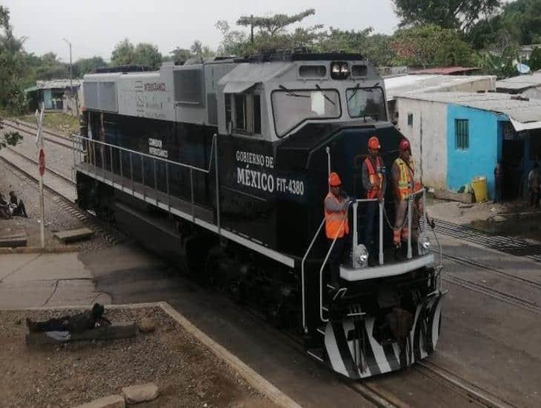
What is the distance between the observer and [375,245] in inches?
298

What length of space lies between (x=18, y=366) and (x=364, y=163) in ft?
16.0

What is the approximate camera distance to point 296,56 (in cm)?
803

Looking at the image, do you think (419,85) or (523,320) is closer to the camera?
(523,320)

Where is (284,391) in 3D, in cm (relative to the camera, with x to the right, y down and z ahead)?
(16, 215, 730)

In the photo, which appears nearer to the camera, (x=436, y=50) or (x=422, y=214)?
(x=422, y=214)

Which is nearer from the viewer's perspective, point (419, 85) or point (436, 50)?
point (419, 85)

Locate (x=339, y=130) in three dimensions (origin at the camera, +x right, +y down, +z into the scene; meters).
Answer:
(0.80, -0.85, 7.43)

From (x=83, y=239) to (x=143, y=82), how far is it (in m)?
4.44

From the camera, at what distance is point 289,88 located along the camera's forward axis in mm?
7980

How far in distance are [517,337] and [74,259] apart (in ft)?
29.4

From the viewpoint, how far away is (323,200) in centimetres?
742

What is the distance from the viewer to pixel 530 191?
54.1 ft

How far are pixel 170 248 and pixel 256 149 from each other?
13.5 ft

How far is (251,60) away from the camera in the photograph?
9000mm

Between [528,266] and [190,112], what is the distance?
702 centimetres

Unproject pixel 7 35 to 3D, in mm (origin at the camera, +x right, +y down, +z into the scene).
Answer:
(-9176, -5889, 22219)

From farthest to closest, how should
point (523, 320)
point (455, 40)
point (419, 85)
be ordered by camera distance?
point (455, 40) → point (419, 85) → point (523, 320)

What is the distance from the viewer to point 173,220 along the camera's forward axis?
1164cm

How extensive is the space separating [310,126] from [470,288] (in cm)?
488

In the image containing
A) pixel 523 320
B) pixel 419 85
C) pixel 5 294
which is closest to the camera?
pixel 523 320

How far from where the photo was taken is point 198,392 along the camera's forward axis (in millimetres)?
7094

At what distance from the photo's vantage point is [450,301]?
1031 centimetres
